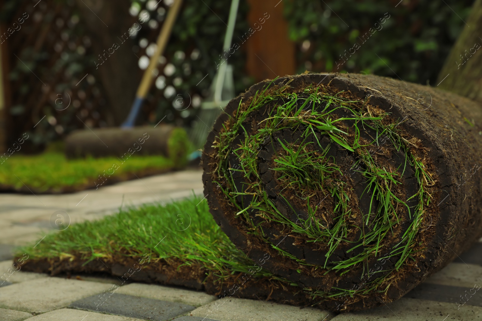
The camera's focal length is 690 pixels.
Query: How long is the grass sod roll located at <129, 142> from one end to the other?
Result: 0.41 m
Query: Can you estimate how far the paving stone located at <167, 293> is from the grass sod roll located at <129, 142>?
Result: 1.42 m
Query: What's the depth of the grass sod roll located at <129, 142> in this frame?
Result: 2.29 m
